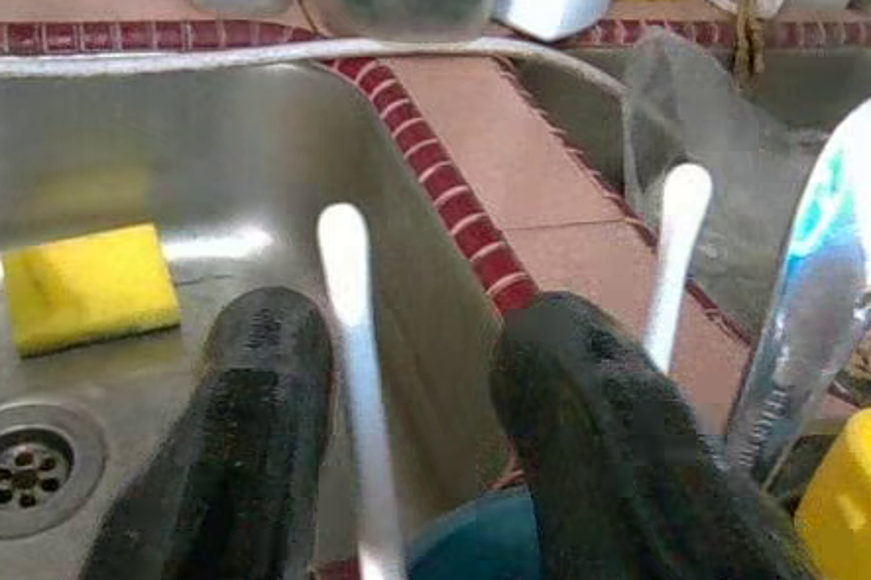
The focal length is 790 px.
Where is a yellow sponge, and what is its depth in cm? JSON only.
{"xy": [99, 286], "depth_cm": 46.5}
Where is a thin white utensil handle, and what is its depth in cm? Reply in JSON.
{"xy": [689, 183], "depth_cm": 12.8}
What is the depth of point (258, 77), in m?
0.441
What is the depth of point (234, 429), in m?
0.069
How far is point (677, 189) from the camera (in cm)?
12.9
